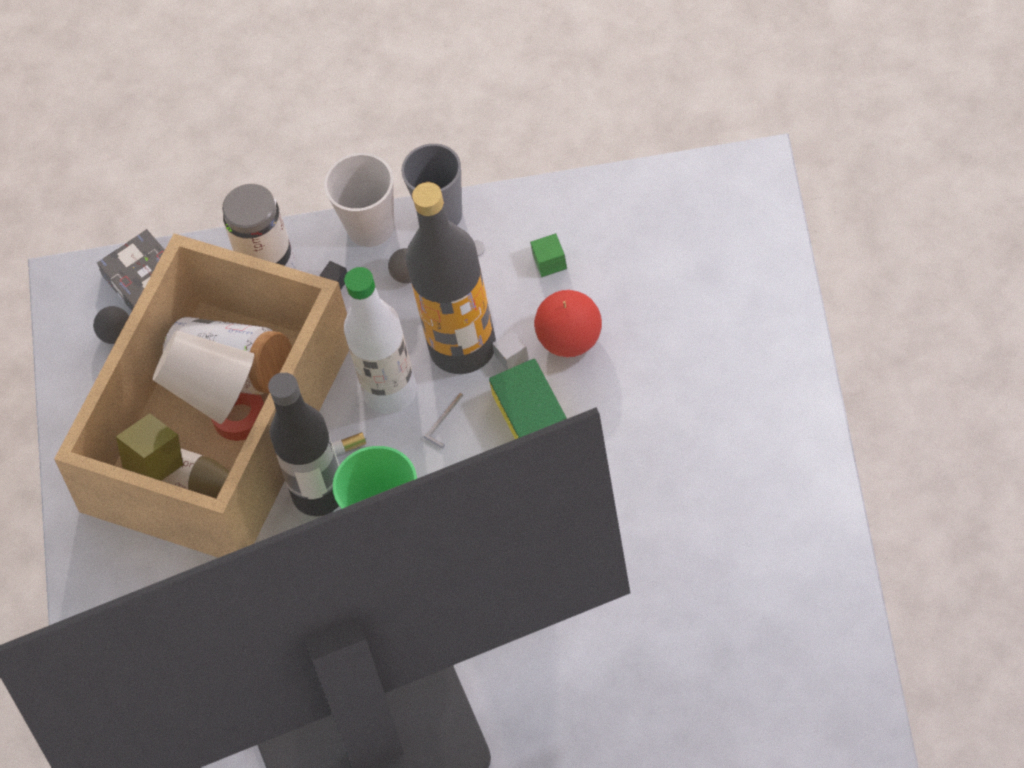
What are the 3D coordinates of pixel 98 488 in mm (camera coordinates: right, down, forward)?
(-441, 111, 3513)

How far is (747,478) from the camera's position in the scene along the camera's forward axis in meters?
3.52

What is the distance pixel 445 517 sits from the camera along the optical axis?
308.7 cm

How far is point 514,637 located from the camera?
10.949ft

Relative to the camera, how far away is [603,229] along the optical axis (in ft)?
12.16

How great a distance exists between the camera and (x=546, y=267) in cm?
366.7

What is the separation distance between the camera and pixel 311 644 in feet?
10.39

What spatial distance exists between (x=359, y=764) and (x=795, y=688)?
456mm

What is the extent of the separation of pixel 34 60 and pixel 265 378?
1684 millimetres

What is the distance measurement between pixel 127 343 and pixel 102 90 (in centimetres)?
156.9

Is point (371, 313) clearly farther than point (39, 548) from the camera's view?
No

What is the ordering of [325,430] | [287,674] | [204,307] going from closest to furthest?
[287,674], [325,430], [204,307]

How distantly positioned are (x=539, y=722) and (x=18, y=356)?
5.420 feet

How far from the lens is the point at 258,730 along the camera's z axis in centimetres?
329.1

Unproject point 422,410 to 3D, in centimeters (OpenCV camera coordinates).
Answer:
(-9.8, 2.9, 361.2)

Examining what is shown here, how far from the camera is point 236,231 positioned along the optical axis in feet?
11.88
